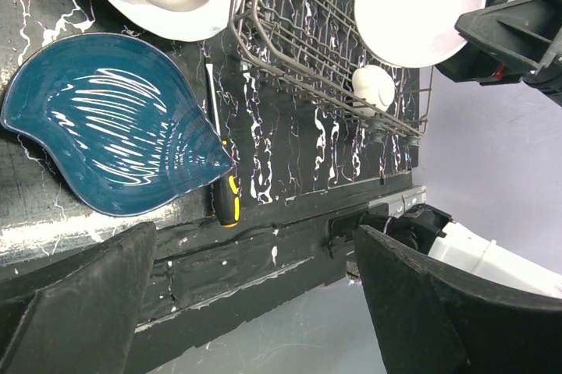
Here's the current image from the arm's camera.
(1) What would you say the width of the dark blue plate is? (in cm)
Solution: Roughly 17.4 cm.
